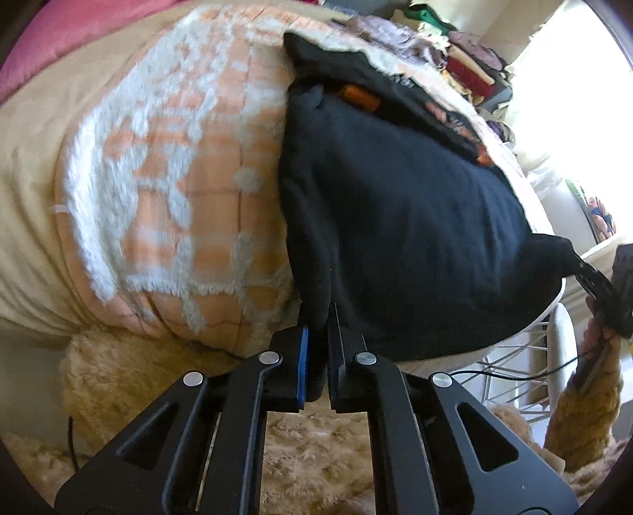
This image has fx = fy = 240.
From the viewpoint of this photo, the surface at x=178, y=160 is 124 mm away.
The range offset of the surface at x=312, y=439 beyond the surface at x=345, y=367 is 41 mm.
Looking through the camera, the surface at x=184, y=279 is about 114 mm away.
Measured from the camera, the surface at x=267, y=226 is 133 mm away.
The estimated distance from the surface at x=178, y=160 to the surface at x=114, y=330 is 111 mm.
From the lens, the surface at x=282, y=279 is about 132 mm away.
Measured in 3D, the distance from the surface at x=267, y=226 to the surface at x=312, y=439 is 132 mm.
